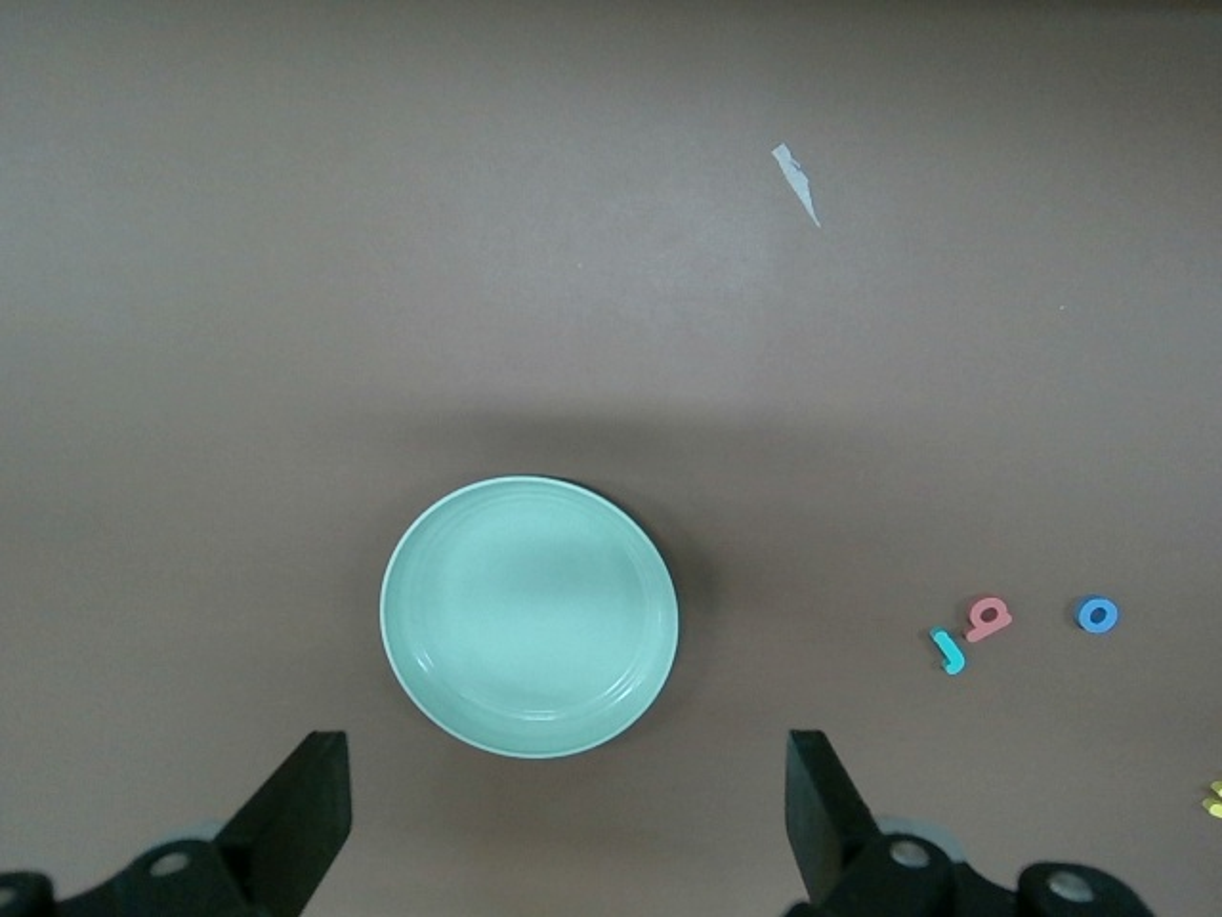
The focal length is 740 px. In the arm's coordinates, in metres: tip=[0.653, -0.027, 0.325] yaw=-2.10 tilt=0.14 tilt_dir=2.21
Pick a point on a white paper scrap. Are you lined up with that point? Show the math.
White paper scrap: pixel (797, 180)
Where the gripper would land: (628, 452)
Gap right in the picture: about 0.107 m
Gap up in the picture: about 0.169 m
Picture right, in the arm's axes = (cos(yaw), sin(yaw)) = (cos(-2.10), sin(-2.10)) = (-0.505, -0.863)
Picture up, in the arm's axes = (-sin(yaw), cos(yaw)) = (0.863, -0.505)
Move = gap right * picture right + gap up * picture up = 0.107 * (-0.505, -0.863) + 0.169 * (0.863, -0.505) = (0.092, -0.178) m
Goal = tip + move = (0.653, -0.027) + (0.092, -0.178) = (0.745, -0.205) m
Length of the move = sqrt(0.092^2 + (-0.178)^2) = 0.200 m
Lined up (within 0.02 m)? 0.200 >= 0.02, so no
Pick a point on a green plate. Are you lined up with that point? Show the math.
Green plate: pixel (529, 616)
Where the gripper would land: (628, 452)
Gap right in the picture: about -0.069 m
Gap up in the picture: about -0.112 m
Picture right, in the arm's axes = (cos(yaw), sin(yaw)) = (cos(-2.10), sin(-2.10)) = (-0.505, -0.863)
Picture up, in the arm's axes = (-sin(yaw), cos(yaw)) = (0.863, -0.505)
Move = gap right * picture right + gap up * picture up = -0.069 * (-0.505, -0.863) + (-0.112) * (0.863, -0.505) = (-0.062, 0.116) m
Goal = tip + move = (0.653, -0.027) + (-0.062, 0.116) = (0.591, 0.089) m
Length of the move = sqrt((-0.062)^2 + 0.116^2) = 0.132 m
Lined up (within 0.02 m)? 0.132 >= 0.02, so no
